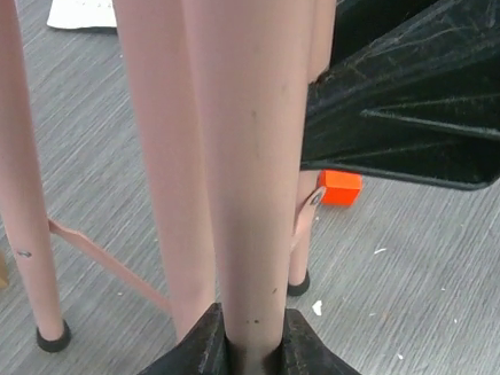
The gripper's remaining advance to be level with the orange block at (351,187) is 18 cm.
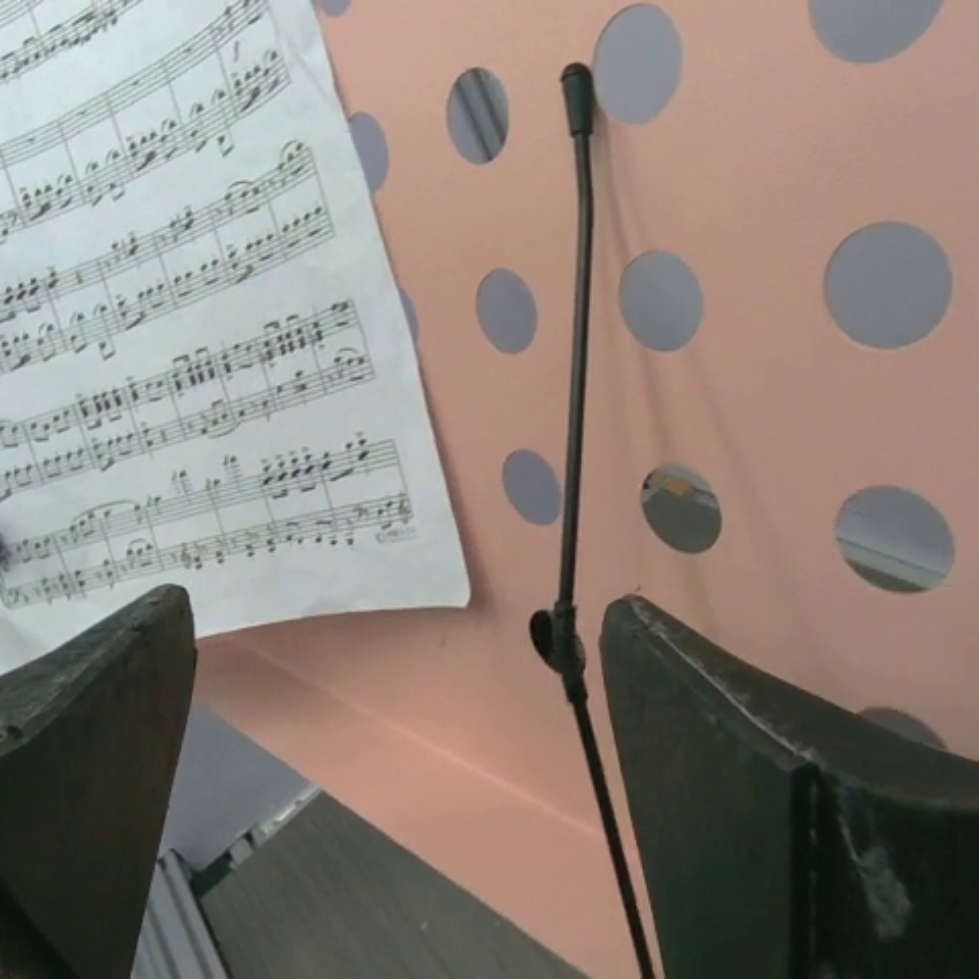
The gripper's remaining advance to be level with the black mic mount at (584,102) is 9 cm.
